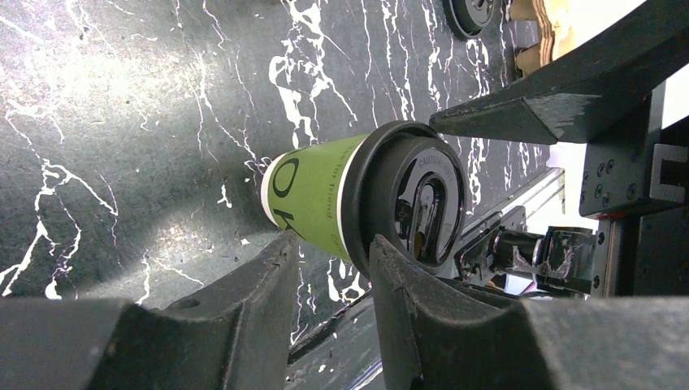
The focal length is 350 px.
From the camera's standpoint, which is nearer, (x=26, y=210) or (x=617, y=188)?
(x=617, y=188)

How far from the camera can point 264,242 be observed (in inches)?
10.04

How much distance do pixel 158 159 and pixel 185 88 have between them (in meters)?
0.046

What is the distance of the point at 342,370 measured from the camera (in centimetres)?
32.4

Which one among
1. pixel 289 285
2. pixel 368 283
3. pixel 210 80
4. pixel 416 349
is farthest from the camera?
pixel 368 283

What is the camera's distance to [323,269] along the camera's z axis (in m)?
0.295

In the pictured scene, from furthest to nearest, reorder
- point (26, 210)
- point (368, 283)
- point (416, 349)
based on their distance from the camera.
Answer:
point (368, 283), point (26, 210), point (416, 349)

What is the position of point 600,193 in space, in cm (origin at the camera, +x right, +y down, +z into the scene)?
(11.8, -0.2, 15.7)

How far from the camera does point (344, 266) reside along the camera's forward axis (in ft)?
1.022

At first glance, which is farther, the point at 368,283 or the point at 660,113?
the point at 368,283

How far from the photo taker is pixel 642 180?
12.9cm

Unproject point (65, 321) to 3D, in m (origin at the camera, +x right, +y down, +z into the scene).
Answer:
(-0.025, 0.011, 0.032)

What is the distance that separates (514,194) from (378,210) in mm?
463

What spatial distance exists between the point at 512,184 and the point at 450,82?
0.224 meters

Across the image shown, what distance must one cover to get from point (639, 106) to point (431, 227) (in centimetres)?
9.9

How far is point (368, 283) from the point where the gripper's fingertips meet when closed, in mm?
197

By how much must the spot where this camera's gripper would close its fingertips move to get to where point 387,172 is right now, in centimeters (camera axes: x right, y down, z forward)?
(2.5, -2.9, 1.1)

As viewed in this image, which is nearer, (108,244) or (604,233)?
(604,233)

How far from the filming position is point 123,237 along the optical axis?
0.195 meters

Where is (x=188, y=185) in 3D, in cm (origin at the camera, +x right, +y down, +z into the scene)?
(-9.3, -0.8, 21.6)

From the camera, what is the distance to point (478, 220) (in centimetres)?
47.2

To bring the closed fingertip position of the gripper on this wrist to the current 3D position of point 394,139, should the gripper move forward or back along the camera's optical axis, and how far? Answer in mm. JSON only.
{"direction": "forward", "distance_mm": 23}

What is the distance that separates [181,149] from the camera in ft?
0.695

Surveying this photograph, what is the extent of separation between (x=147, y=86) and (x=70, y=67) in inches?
1.39

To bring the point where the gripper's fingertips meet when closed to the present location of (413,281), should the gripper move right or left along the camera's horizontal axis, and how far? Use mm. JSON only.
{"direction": "right", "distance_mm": 22}

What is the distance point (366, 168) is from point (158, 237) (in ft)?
0.436

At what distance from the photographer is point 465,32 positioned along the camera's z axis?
0.393 metres
